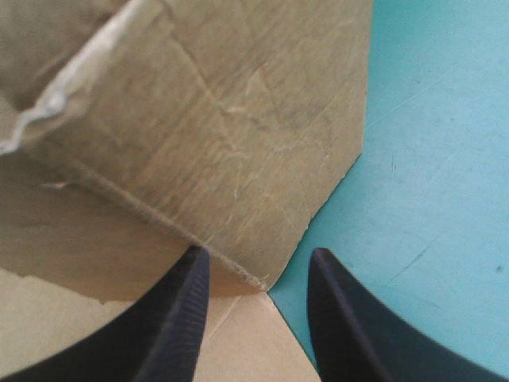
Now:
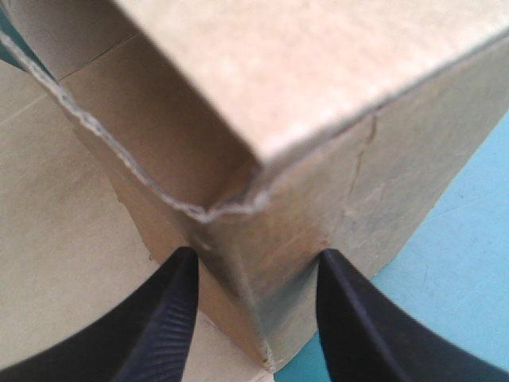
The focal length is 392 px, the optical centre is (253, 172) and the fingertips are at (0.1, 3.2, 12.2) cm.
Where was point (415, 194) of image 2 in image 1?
[320, 79]
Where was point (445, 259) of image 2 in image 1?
[410, 145]
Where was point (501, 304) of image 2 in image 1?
[472, 175]
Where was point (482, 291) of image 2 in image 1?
[451, 167]
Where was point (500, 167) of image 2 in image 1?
[454, 43]
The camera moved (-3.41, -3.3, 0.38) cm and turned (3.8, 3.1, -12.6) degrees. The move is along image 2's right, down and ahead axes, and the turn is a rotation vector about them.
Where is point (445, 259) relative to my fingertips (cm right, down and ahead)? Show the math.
In image 1: (410, 145)
Lens distortion: small
Corrected for the turn = (410, 145) rotated by (-3.8, -3.1, 12.6) degrees = (385, 203)
Disparity in x = 385 - 445 = -60 px
Pixels from centre = 385 - 253 = 132 px
Depth = (focal length * move right - pixels from centre * move ahead) / disparity = (392 * (-3.41) - 132 * 0.38) / (-60) = (-1336.72 - 50.16) / (-60) = -1386.88 / (-60) = 23.1 cm
Right of the camera: about 11.2 cm
Down from the camera: about 5.1 cm
Offset = (right, down, depth) - fingertips = (11.2, 5.1, 23.1) - (0.1, 3.2, 12.2) = (11.1, 1.9, 10.9) cm
Between the fingers? no
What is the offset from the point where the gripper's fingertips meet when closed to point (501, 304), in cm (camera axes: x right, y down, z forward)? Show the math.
In image 1: (472, 175)
Lens distortion: small
Corrected for the turn = (472, 175) rotated by (-3.8, -3.1, 12.6) degrees = (438, 245)
Disparity in x = 438 - 501 = -63 px
Pixels from centre = 438 - 253 = 185 px
Depth = (focal length * move right - pixels from centre * move ahead) / disparity = (392 * (-3.41) - 185 * 0.38) / (-63) = (-1336.72 - 70.3) / (-63) = -1407.02 / (-63) = 22.3 cm
Right of the camera: about 13.9 cm
Down from the camera: about 7.5 cm
Offset = (right, down, depth) - fingertips = (13.9, 7.5, 22.3) - (0.1, 3.2, 12.2) = (13.8, 4.3, 10.1) cm
Between the fingers? no
